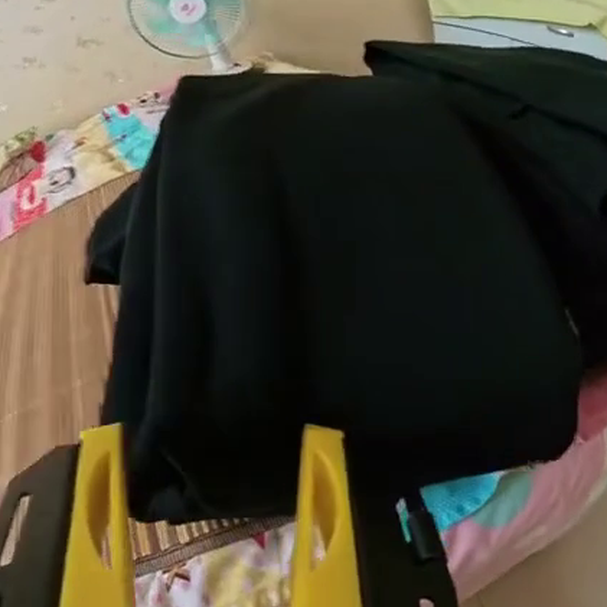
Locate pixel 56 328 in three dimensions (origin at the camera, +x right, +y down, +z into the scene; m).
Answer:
(-0.401, 0.019, 0.583)

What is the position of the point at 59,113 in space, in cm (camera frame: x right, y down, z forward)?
(-99.1, -93.5, 154.3)

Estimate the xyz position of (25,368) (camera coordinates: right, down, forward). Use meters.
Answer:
(-0.430, 0.077, 0.521)

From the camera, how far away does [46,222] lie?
920mm

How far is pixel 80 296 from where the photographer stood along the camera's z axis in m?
0.637

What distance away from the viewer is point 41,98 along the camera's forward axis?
4.819ft

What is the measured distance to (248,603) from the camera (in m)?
0.260

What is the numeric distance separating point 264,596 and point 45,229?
0.978 metres

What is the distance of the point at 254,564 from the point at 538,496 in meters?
0.274

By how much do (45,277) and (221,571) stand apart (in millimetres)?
690

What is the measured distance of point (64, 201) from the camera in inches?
39.41

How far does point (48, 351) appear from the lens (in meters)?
0.542

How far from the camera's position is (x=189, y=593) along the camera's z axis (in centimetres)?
26.5

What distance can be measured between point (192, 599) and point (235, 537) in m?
0.068

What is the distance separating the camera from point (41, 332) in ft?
1.904

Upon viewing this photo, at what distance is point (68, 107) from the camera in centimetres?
155.1
